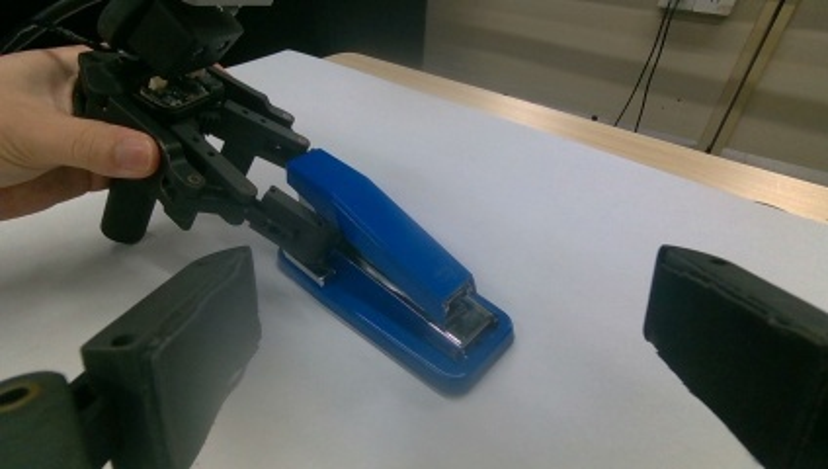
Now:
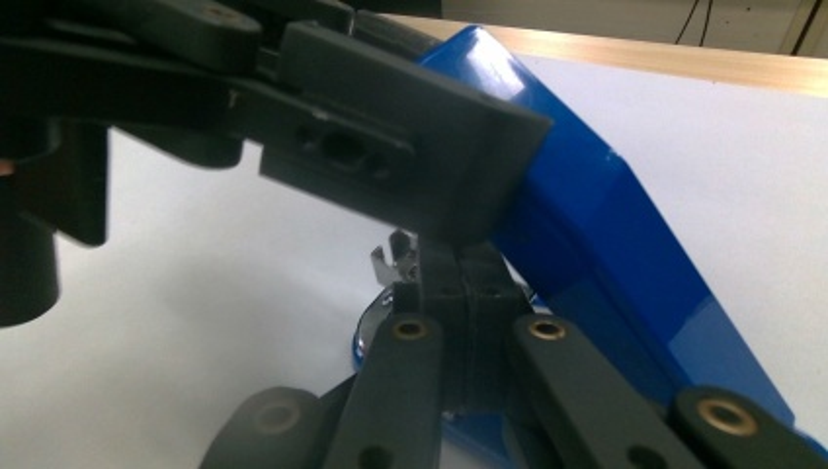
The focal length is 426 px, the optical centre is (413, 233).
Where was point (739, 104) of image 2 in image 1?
[572, 154]
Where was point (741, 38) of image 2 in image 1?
[672, 122]
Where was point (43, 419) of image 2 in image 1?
[59, 279]
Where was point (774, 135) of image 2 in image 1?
[582, 175]
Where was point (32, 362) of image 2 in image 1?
[50, 248]
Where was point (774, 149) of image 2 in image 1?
[578, 182]
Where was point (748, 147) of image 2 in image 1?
[564, 179]
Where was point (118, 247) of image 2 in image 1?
hidden
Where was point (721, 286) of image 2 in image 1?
[508, 250]
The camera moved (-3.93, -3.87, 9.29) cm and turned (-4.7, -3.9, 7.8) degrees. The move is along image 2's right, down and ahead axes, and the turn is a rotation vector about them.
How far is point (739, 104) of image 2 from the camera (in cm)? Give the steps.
In image 1: (572, 154)
Lens distortion: small
Without the rotation = (572, 154) rotated by (4.7, 3.9, -7.8) degrees = (594, 90)
Parallax in x = 594 - 739 = -145 px
Pixels from centre = 594 - 413 = 181 px
Depth = (focal length * move right - pixels from centre * move ahead) / parallax = (426 * (-3.93) - 181 * 9.29) / (-145) = (-1674.18 - 1681.49) / (-145) = -3355.67 / (-145) = 23.1 cm
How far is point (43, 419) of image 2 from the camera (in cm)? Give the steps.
In image 1: (59, 279)
Lens distortion: small
Without the rotation = (59, 279) rotated by (4.7, 3.9, -7.8) degrees = (115, 285)
Parallax in y = 285 - 419 = -134 px
Pixels from centre = 285 - 233 = 52 px
Depth = (focal length * move down - pixels from centre * move ahead) / parallax = (426 * (-3.87) - 52 * 9.29) / (-134) = (-1648.62 - 483.08) / (-134) = -2131.7 / (-134) = 15.9 cm
